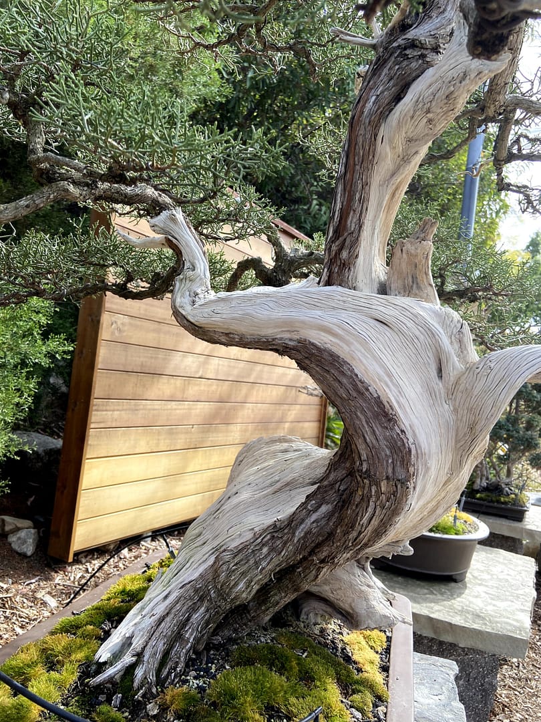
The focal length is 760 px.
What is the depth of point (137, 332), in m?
4.048
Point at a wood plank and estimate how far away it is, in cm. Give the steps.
Pixel: (77, 422)
Edges: (59, 557), (102, 214)
Span in the image = sqrt((102 - 59)^2 + (557 - 214)^2) = 346 px
Real span: about 171.0 cm
Distance = focal length * real span / span in the image = 760 * 171.0 / 346 = 375.6 cm
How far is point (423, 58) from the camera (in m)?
2.435
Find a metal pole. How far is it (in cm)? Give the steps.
Pixel: (471, 186)
Edges: (463, 237), (481, 128)
Span in the image = sqrt((481 - 463)^2 + (237 - 128)^2) = 110 px
Real span: about 71.0 cm
Distance = focal length * real span / span in the image = 760 * 71.0 / 110 = 490.5 cm
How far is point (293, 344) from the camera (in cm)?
243.9
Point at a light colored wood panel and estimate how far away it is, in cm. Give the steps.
Pixel: (188, 436)
Edges: (89, 443), (318, 426)
Span in the image = sqrt((318 - 89)^2 + (443 - 426)^2) = 230 px
Real span: about 132.8 cm
Distance = focal length * real span / span in the image = 760 * 132.8 / 230 = 438.8 cm
